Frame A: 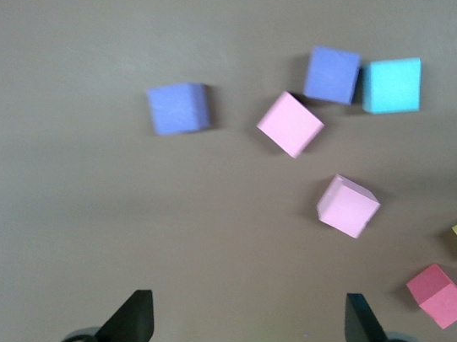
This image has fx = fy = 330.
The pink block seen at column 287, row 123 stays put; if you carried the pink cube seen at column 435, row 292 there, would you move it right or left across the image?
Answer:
left
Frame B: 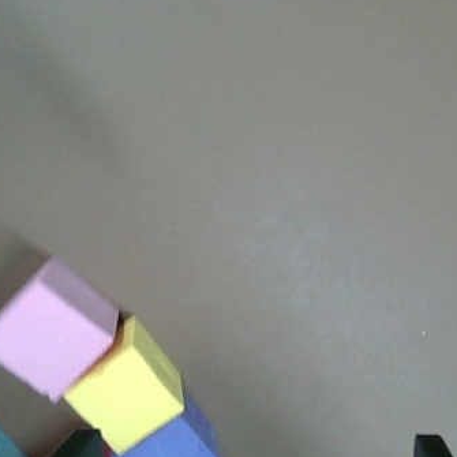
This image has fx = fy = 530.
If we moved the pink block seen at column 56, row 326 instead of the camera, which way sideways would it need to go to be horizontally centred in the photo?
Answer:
right
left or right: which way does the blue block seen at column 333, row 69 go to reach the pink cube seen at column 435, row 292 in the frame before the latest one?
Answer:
right
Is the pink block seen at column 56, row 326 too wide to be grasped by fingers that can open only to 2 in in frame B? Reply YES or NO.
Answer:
YES
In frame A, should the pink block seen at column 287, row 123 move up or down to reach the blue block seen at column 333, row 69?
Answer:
up
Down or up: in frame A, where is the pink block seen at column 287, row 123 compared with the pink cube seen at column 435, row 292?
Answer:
up
